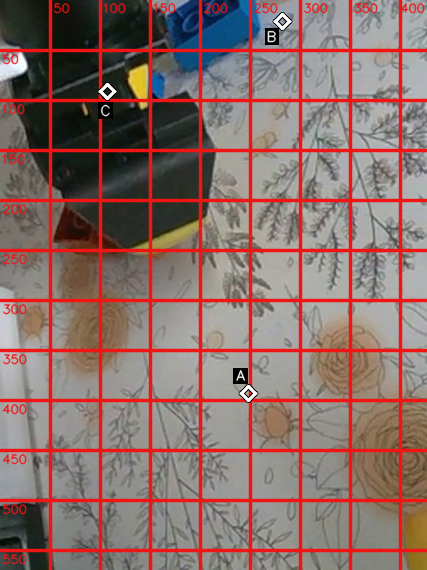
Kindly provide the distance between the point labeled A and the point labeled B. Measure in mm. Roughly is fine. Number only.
197
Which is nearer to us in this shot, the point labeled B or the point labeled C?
point labeled C
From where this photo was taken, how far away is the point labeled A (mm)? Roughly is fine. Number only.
276
